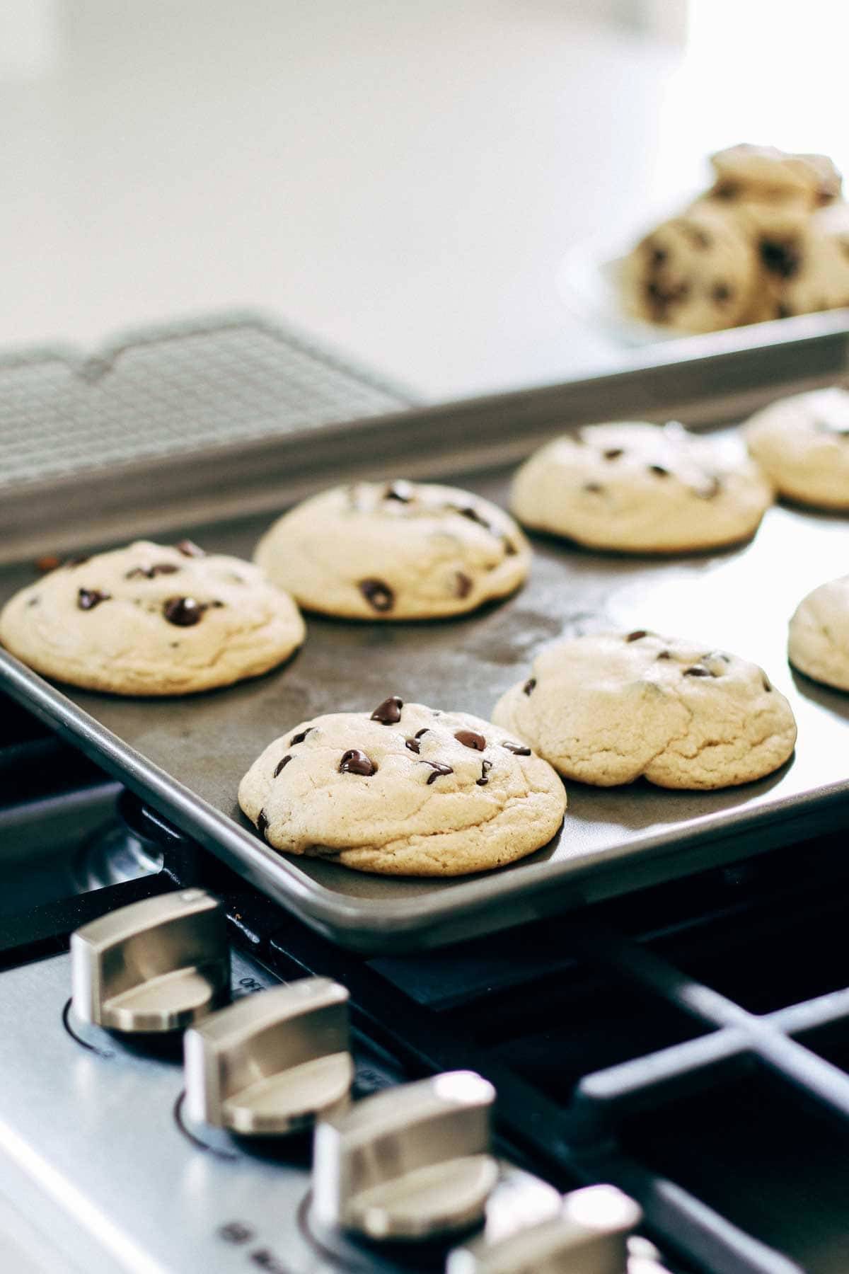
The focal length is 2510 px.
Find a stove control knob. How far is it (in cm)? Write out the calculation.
Pixel: (407, 1159)
Endpoints: (313, 1210), (490, 1114)
Apparent size = sqrt((490 - 313)**2 + (1210 - 1114)**2) = 201 px
Physical size ~ 4.4 cm
Depth = focal length * physical size / apparent size = 2510 * 4.4 / 201 = 54.9 cm
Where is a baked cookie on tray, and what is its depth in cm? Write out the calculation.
Pixel: (402, 791)
Endpoints: (240, 786), (565, 799)
Apparent size = sqrt((565 - 240)**2 + (799 - 786)**2) = 325 px
Physical size ~ 9.6 cm
Depth = focal length * physical size / apparent size = 2510 * 9.6 / 325 = 74.1 cm
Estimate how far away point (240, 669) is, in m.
0.867
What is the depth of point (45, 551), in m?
0.938
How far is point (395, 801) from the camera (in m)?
0.730
